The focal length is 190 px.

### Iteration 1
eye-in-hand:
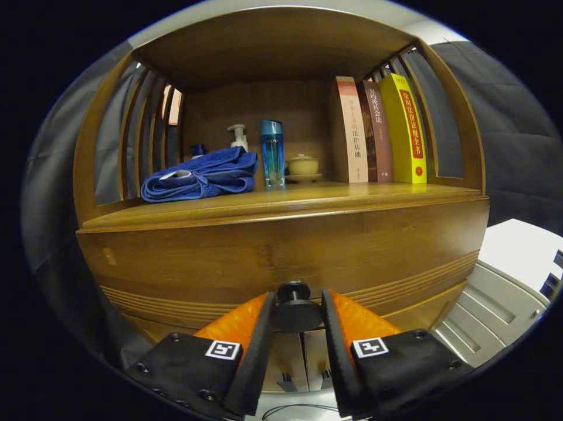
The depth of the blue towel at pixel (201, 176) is 25cm.

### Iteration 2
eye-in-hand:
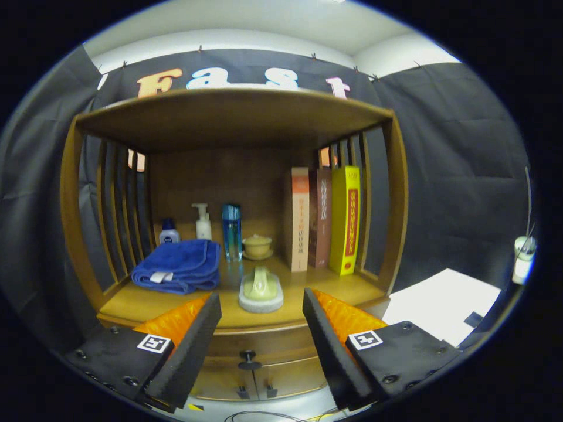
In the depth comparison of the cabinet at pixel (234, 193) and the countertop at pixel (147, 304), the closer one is the countertop.
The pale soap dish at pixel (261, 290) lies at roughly 29cm from the camera.
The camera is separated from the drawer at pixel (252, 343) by 23cm.
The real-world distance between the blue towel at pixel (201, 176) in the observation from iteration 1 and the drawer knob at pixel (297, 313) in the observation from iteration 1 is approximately 23cm.
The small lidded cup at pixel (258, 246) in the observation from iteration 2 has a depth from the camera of 52cm.
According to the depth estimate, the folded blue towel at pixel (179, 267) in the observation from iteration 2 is 34cm from the camera.
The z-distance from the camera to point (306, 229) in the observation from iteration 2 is 46cm.
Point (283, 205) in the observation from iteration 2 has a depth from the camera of 59cm.
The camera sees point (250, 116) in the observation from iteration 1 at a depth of 47cm.
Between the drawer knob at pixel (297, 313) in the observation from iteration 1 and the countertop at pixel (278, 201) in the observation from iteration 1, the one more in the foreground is the drawer knob.
